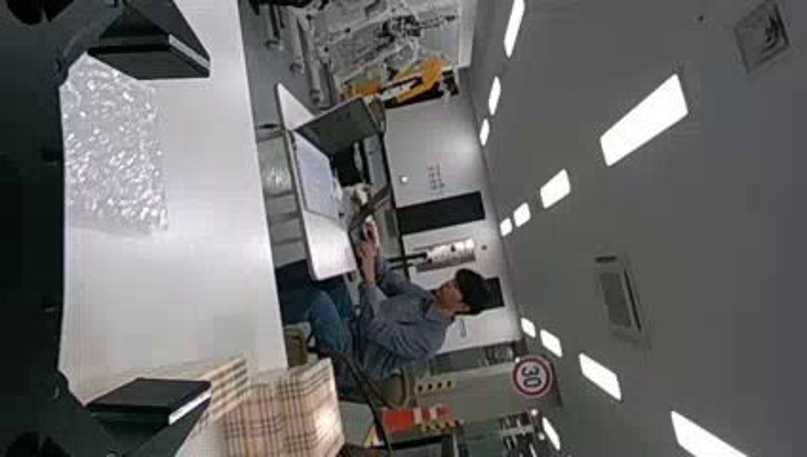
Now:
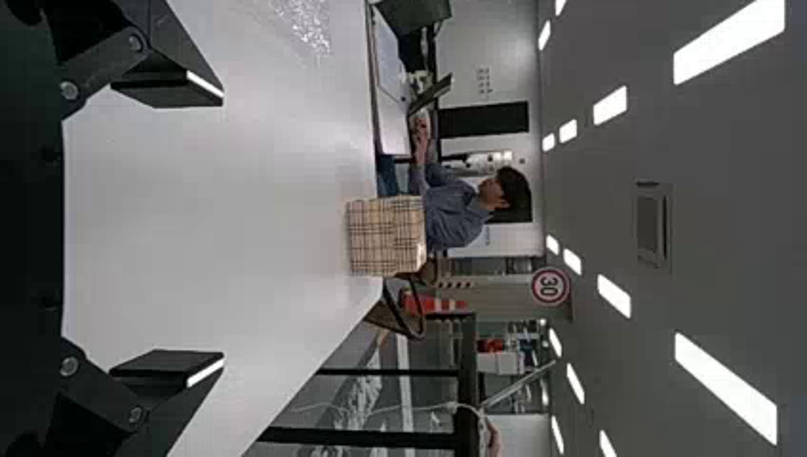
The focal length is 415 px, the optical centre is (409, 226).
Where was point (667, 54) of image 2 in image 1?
[593, 139]
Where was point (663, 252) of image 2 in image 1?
[637, 326]
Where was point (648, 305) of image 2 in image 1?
[637, 383]
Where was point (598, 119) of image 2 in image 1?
[547, 201]
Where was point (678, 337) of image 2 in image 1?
[674, 416]
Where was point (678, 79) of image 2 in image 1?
[609, 160]
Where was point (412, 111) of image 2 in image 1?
[354, 224]
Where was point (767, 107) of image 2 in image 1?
[694, 179]
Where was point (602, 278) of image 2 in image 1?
[584, 358]
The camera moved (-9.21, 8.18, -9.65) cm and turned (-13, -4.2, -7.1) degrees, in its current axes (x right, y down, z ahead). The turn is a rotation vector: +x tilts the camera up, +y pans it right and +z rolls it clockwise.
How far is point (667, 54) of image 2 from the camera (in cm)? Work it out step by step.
Match in image 1: (593, 139)
Lens distortion: small
With the camera's turn undone = (593, 139) rotated by (13, 4.2, 7.1) degrees = (663, 58)
Disparity in x = 663 − 667 = -4 px, too small to triangulate
Depth ≈ 348.9 cm
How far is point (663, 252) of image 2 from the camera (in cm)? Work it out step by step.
Match in image 1: (637, 326)
Lens distortion: small
With the camera's turn undone = (637, 326) rotated by (13, 4.2, 7.1) degrees = (660, 262)
Disparity in y = 262 − 252 = 10 px
Pixels from centre = 262 − 226 = 36 px
Depth = (focal length × move down − pixels from centre × move ahead) ÷ disparity = (415 × 8.18 − 36 × (-9.65)) ÷ 10 = (3394.7 − (-347.4)) ÷ 10 = 3742.1 ÷ 10 = 374.2 cm
